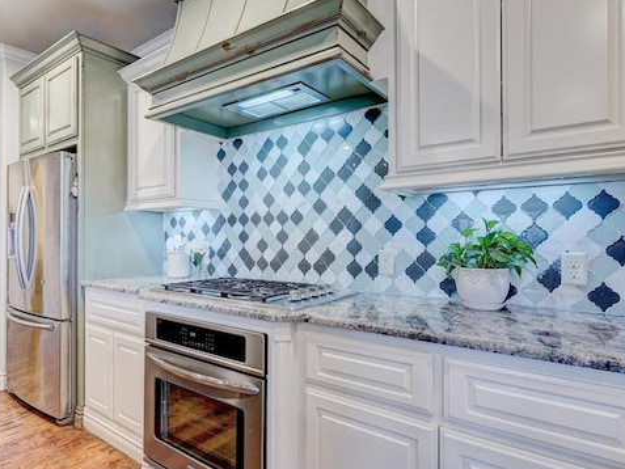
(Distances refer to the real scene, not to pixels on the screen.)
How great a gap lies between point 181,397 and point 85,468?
82 cm

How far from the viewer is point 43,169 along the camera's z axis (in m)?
2.54

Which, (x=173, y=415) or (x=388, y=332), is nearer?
(x=388, y=332)

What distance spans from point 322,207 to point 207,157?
909mm

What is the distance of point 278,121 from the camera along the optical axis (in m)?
2.27

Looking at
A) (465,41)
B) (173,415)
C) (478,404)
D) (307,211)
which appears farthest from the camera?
(307,211)

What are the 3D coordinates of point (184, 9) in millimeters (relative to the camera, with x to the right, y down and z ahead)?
(-702, -1221, 2139)

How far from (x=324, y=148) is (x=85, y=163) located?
5.13 ft

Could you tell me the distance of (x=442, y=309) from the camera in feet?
5.26

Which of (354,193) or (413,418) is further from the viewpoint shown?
(354,193)

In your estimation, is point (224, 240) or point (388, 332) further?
point (224, 240)

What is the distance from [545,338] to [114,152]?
2658 mm

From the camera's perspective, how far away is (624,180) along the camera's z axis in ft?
4.95

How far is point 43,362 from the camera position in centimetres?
254

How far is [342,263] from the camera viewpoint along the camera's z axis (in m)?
2.10

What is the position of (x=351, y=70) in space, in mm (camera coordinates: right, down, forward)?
(148, -642, 1591)

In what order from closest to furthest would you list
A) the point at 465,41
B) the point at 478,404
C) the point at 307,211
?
1. the point at 478,404
2. the point at 465,41
3. the point at 307,211

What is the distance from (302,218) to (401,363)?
1113mm

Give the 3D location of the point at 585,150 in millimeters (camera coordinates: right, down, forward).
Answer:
(835, -261, 1317)

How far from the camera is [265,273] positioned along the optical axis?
2400 mm

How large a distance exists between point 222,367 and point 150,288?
2.14 ft

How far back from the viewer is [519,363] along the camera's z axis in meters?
1.15

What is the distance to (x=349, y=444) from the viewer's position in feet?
4.64
